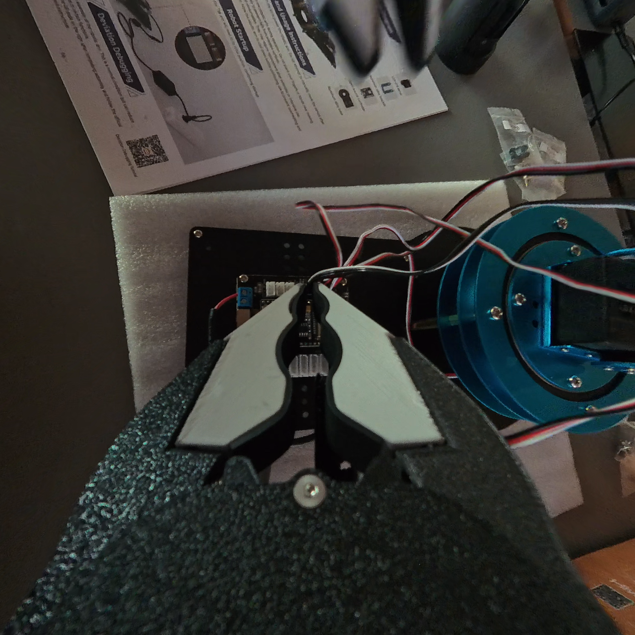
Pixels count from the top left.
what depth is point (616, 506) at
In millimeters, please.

Its depth is about 242 millimetres.

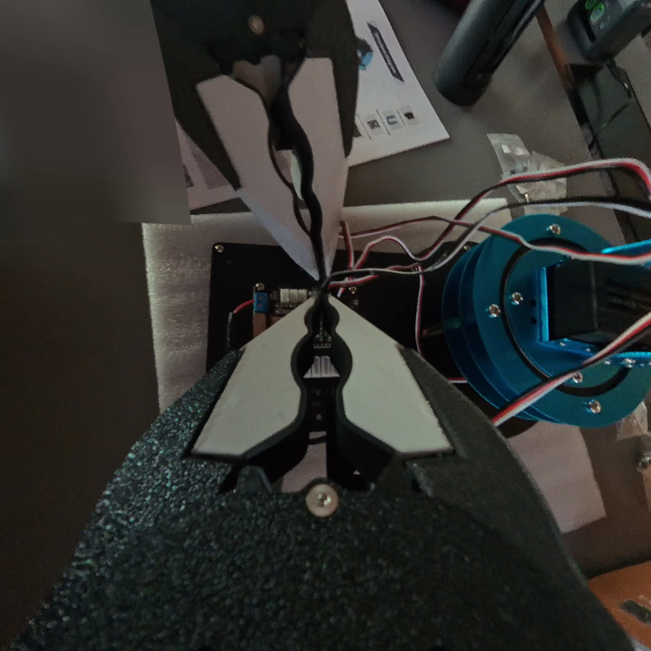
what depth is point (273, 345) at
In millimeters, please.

Its depth is about 97 millimetres.

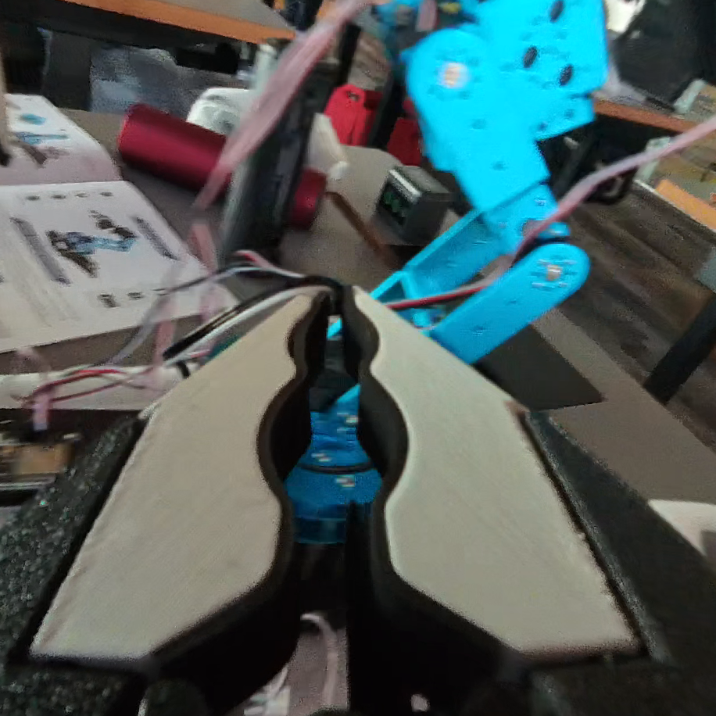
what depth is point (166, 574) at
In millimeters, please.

Its depth is about 71 millimetres.

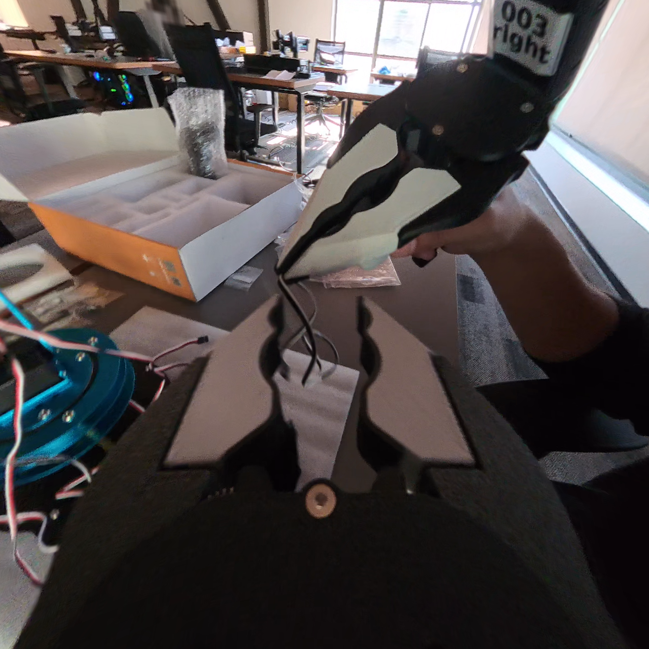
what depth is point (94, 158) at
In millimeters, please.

Its depth is about 661 millimetres.

